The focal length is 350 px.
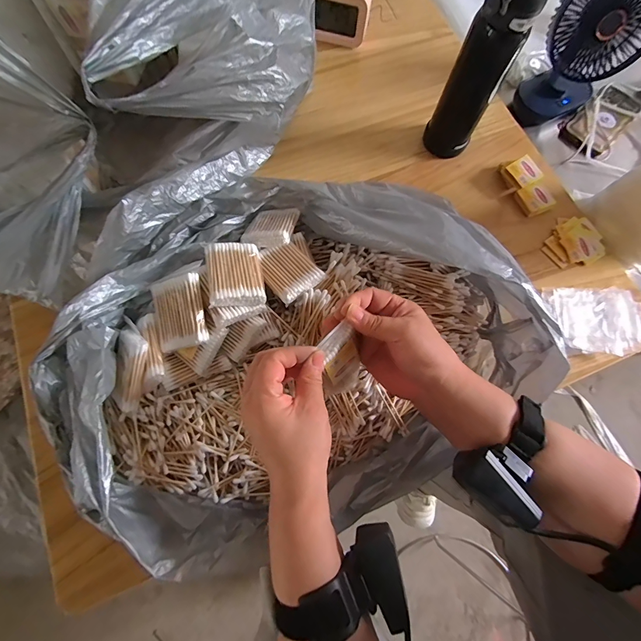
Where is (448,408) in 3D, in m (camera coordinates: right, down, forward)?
(0.116, 0.080, 0.319)

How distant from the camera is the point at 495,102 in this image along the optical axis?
1.916 ft

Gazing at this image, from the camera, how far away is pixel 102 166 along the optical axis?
48.9 centimetres

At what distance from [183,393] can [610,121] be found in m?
0.853

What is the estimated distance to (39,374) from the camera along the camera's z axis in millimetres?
294

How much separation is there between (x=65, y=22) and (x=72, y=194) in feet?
0.607

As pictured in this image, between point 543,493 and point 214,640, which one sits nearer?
point 543,493

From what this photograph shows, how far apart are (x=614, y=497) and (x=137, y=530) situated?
1.280 feet

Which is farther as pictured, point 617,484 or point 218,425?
point 218,425

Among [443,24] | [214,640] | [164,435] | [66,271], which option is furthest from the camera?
[214,640]

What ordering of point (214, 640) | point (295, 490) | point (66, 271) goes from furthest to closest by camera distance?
point (214, 640), point (66, 271), point (295, 490)

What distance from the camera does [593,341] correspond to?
450 millimetres

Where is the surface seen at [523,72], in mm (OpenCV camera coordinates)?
(386, -473, 673)

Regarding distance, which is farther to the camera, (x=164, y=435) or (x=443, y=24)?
(x=443, y=24)

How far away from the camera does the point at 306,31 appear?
0.400 meters

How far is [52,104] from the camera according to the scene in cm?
36.1

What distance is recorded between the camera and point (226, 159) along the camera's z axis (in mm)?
442

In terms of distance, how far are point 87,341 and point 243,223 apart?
0.225 metres

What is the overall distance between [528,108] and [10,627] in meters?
1.453

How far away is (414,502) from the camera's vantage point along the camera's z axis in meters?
0.734

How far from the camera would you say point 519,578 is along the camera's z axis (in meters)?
0.393

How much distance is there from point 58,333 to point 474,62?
0.552m

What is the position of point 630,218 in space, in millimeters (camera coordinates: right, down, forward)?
(440, -146, 503)
